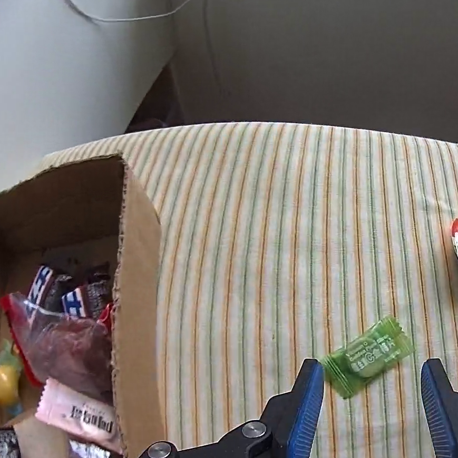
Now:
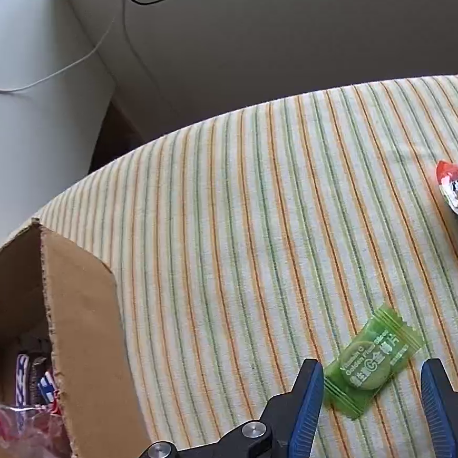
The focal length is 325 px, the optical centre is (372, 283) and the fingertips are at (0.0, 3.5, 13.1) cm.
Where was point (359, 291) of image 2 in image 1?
[372, 300]
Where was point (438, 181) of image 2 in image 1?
[452, 233]
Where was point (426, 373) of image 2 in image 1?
[426, 370]
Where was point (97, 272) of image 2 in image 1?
[151, 218]
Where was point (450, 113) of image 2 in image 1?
out of view
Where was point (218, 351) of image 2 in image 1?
[246, 317]
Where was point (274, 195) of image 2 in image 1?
[322, 206]
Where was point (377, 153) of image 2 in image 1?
[409, 198]
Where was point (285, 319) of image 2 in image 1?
[310, 306]
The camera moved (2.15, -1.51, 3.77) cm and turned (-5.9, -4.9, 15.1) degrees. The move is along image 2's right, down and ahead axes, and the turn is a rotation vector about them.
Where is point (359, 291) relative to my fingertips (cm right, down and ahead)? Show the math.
Same point in image 1: (372, 300)
Lens distortion: small
Corrected for the turn = (372, 300) rotated by (5.9, 4.9, -15.1) degrees = (400, 263)
Disparity in x = 400 - 359 = 41 px
Pixels from centre = 400 - 372 = 28 px
Depth = (focal length * move right - pixels from centre * move ahead) / disparity = (325 * 2.15 - 28 * 3.77) / 41 = (698.75 - 105.56) / 41 = 593.19 / 41 = 14.5 cm
Right of the camera = (x - centre x) * depth / focal length = (359 - 372) * 14.5 / 325 = -0.6 cm
Down from the camera = (y - centre y) * depth / focal length = (291 - 283) * 14.5 / 325 = 0.4 cm
Offset = (right, down, depth) - fingertips = (-0.6, 0.4, 14.5) - (0.0, 3.5, 13.1) = (-0.6, -3.1, 1.4) cm
Would the fingertips close on that exact spot? no
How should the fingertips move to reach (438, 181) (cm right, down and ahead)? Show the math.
Same point in image 1: (452, 233)
Lens distortion: small
Corrected for the turn = (452, 233) rotated by (5.9, 4.9, -15.1) degrees = (463, 173)
Disparity in x = 463 - 438 = 25 px
Pixels from centre = 463 - 372 = 91 px
Depth = (focal length * move right - pixels from centre * move ahead) / disparity = (325 * 2.15 - 91 * 3.77) / 25 = (698.75 - 343.07) / 25 = 355.68 / 25 = 14.2 cm
Right of the camera: about 3.1 cm
Down from the camera: about -4.7 cm
Offset = (right, down, depth) - fingertips = (3.1, -4.7, 14.2) - (0.0, 3.5, 13.1) = (3.1, -8.2, 1.1) cm
Would the fingertips close on that exact spot? no
